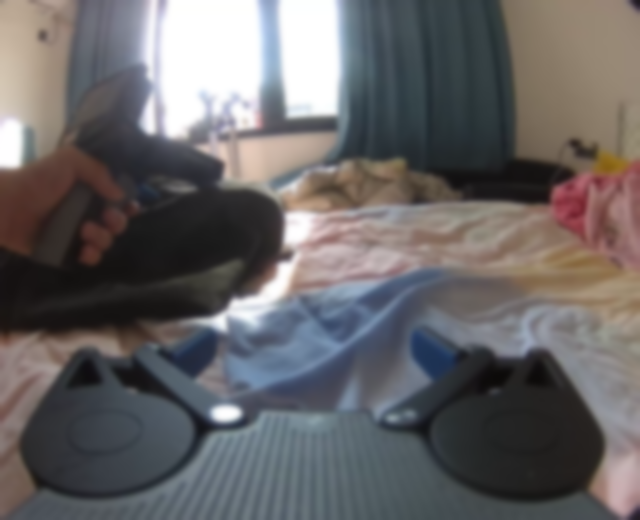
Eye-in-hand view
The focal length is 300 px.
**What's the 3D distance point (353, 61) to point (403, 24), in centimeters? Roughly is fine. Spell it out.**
forty-three centimetres

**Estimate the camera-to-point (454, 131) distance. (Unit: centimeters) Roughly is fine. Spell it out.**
one hundred fifty-five centimetres

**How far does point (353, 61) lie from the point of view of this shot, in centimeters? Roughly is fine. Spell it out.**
one hundred thirty-nine centimetres

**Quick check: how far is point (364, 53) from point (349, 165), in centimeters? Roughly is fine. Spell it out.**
seventy-eight centimetres

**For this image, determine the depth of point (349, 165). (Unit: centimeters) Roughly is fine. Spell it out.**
one hundred twenty-one centimetres

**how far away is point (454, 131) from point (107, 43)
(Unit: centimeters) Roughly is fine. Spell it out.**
two hundred forty centimetres

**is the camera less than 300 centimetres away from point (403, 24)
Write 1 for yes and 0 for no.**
1

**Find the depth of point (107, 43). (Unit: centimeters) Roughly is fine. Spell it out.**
one hundred twenty-seven centimetres

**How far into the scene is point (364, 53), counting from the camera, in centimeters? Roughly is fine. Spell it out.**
one hundred thirty-seven centimetres

